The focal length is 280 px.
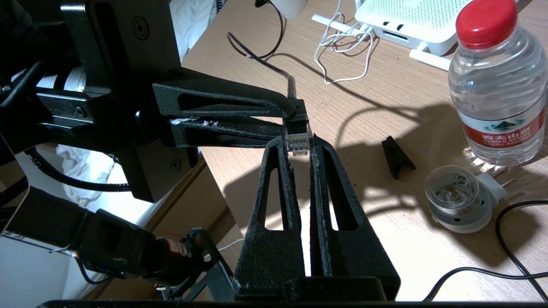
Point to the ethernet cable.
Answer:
(298,139)

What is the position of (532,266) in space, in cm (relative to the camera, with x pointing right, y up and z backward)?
(24.5, -10.6, -26.0)

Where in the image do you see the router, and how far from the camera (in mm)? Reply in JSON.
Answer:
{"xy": [407, 21], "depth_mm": 424}

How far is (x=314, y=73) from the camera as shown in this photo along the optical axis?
565 mm

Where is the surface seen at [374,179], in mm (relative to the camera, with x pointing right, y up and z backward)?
(142, -35, -393)

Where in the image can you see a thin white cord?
(343, 56)

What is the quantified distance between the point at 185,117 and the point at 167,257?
0.444 metres

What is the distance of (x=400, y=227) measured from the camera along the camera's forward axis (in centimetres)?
34.6

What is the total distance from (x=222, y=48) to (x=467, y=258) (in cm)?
84.8

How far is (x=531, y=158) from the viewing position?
292mm

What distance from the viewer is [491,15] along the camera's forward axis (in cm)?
18.3

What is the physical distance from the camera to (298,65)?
24.05 inches

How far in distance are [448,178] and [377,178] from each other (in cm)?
12.1

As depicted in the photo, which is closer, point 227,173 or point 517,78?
point 517,78

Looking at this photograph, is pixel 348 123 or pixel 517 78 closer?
pixel 517 78

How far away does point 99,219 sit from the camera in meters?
0.425

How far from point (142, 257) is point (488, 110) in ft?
1.692

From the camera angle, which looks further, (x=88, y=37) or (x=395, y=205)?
(x=395, y=205)

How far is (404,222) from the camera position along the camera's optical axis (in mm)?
346

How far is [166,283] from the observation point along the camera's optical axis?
53.3 centimetres
